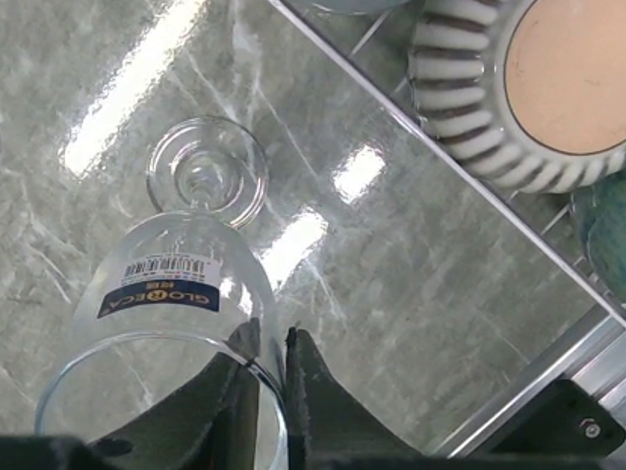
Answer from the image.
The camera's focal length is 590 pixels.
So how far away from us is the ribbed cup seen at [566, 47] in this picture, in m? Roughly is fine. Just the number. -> 0.20
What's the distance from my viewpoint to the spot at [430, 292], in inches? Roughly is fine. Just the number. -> 14
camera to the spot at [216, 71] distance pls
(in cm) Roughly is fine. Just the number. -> 31
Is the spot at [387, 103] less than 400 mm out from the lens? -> Yes.
